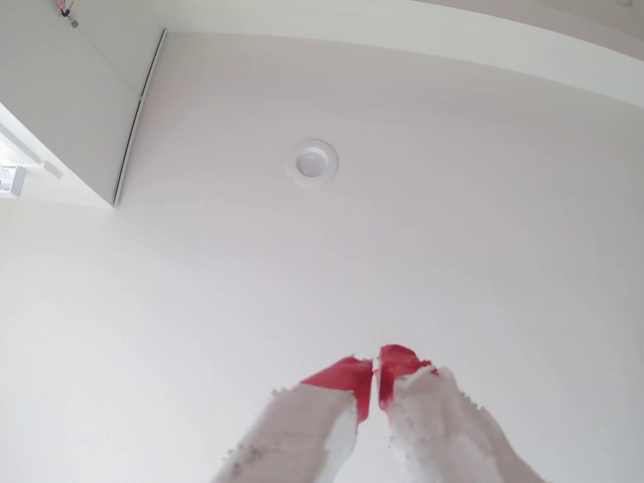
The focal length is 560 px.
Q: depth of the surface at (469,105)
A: 993 mm.
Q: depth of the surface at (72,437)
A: 900 mm.
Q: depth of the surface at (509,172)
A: 959 mm.
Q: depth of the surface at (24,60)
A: 580 mm.
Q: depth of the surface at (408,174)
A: 967 mm.
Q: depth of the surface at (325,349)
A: 908 mm.
